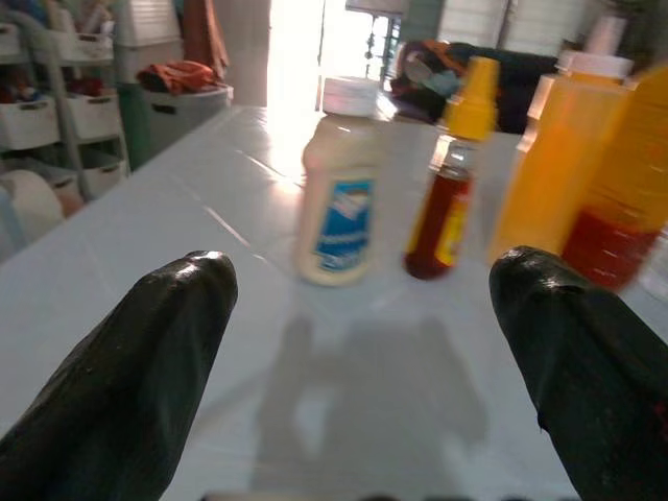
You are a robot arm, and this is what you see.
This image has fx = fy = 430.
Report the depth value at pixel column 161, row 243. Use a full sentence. The depth at pixel column 161, row 243 is 35.0 cm.
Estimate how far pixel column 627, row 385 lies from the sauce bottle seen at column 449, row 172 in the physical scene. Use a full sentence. Between the sauce bottle seen at column 449, row 172 and pixel column 627, row 385, the distance is 24.7 cm.
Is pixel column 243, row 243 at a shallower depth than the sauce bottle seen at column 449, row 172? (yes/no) No
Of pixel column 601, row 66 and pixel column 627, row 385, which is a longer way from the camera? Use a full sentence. Ranking pixel column 601, row 66 and pixel column 627, row 385 by depth, the farther comes out as pixel column 601, row 66.
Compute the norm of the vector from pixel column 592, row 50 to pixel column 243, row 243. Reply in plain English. Straight-line distance, pixel column 592, row 50 to pixel column 243, row 243: 29.1 cm.
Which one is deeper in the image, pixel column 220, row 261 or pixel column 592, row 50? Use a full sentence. Ranking pixel column 592, row 50 and pixel column 220, row 261 by depth, the farther comes out as pixel column 592, row 50.
